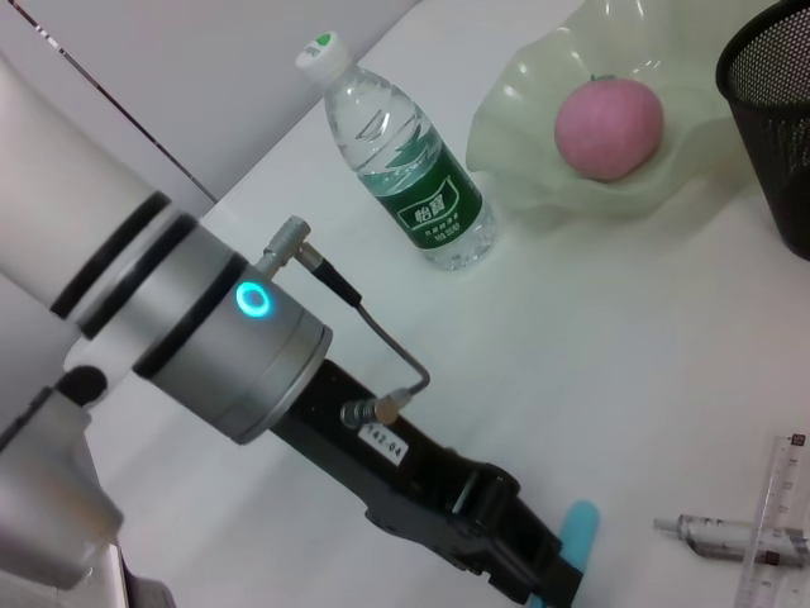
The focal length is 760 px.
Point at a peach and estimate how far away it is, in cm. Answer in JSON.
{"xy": [608, 127], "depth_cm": 47.0}
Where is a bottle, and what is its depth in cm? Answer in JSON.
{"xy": [405, 171], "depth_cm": 48.5}
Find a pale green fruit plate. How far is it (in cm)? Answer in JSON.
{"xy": [532, 152], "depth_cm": 54.6}
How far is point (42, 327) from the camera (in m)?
0.89
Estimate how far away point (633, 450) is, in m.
0.37
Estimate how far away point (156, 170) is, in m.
0.90
